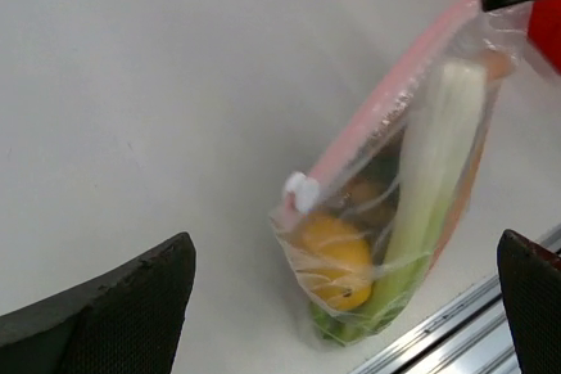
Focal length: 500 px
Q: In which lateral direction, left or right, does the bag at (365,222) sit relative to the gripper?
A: right
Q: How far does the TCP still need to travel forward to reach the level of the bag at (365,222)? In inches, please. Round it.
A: 5 in
